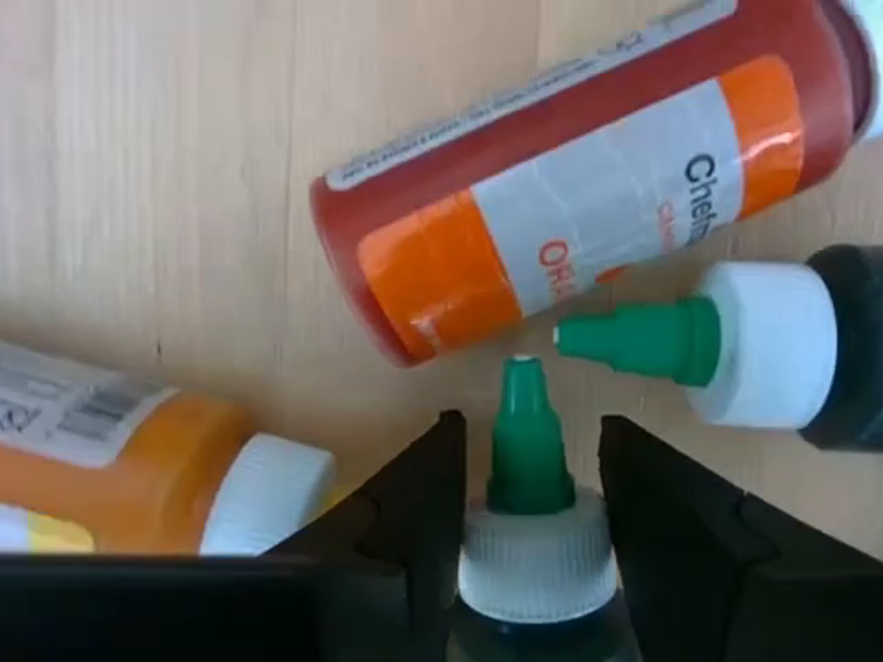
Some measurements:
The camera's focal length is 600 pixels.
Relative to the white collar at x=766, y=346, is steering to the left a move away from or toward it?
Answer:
Away from
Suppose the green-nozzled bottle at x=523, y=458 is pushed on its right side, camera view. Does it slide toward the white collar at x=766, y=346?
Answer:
No
